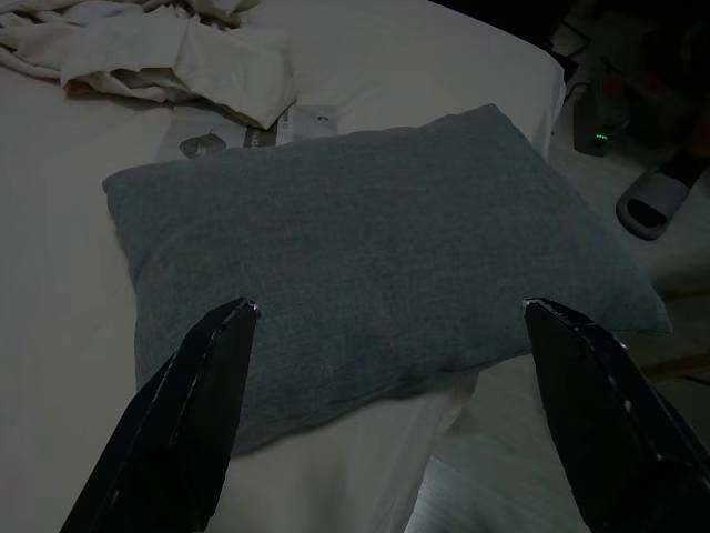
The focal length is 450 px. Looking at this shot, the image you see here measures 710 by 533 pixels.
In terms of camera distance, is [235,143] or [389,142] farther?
[235,143]

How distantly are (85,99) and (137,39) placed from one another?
3.91 inches

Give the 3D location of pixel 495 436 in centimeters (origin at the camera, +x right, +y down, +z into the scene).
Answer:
(23.5, 29.8, 80.8)

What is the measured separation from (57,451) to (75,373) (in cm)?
5.9

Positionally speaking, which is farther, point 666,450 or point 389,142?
point 389,142

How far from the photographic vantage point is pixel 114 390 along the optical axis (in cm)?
35.4

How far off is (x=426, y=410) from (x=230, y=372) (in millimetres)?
304

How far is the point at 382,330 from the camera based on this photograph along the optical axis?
0.906ft

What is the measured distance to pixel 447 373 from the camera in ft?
1.007

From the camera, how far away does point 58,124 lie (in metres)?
0.531

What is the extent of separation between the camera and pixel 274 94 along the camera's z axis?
1.836ft

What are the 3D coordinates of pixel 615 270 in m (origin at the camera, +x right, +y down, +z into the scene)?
(0.191, 0.002, 0.346)

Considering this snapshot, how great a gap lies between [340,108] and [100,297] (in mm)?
375

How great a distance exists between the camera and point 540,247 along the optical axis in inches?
12.81

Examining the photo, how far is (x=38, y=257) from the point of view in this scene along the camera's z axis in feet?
1.380

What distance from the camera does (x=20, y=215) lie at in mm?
448

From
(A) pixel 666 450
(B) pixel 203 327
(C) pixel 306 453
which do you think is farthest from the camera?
(C) pixel 306 453

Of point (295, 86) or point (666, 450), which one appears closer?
point (666, 450)

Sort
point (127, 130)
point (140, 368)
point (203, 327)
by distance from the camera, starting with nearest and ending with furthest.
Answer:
point (203, 327) → point (140, 368) → point (127, 130)

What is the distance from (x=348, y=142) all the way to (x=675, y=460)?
359 mm

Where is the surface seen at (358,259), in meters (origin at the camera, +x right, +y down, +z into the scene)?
(-0.002, -0.005, 0.294)

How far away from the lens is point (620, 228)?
3.556 feet

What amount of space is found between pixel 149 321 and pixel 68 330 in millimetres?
154
